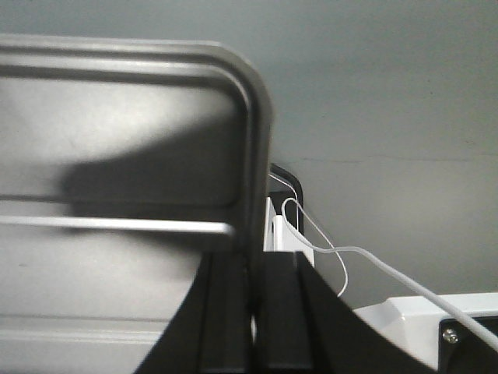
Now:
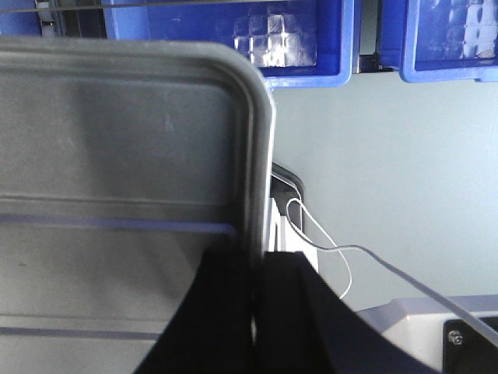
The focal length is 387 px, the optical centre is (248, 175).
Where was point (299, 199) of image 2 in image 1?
[295, 198]
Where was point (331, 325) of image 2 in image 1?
on the gripper
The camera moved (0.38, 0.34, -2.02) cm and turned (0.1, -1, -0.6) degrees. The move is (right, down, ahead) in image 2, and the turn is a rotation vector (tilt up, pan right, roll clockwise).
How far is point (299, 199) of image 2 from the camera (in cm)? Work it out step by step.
Match in image 1: (295, 198)
Lens distortion: small
With the camera's turn undone = (295, 198) rotated by (-0.1, 1, 0.6) degrees = (302, 199)
Shift in x = 302 − 299 = 3 px, too small to triangulate
Estimated depth ≈ 105.9 cm
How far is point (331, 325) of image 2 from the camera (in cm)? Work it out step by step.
Match in image 1: it moves with the camera, so can't triangulate
Estimated depth ≈ 8.2 cm
